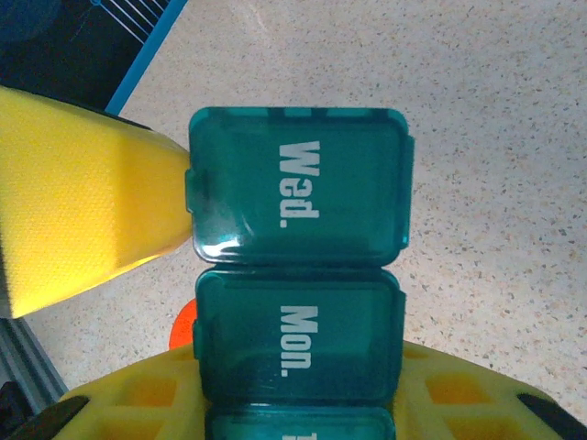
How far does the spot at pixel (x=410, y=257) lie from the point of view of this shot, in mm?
271 millimeters.
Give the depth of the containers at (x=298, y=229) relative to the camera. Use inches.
2.6 inches.
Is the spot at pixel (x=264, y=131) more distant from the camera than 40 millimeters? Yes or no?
Yes.
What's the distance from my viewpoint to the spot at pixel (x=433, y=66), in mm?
321 millimeters.
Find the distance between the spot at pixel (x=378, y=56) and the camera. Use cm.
35.6 centimeters.
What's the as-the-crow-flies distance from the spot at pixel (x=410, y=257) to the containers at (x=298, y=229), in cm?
22.3 centimeters.
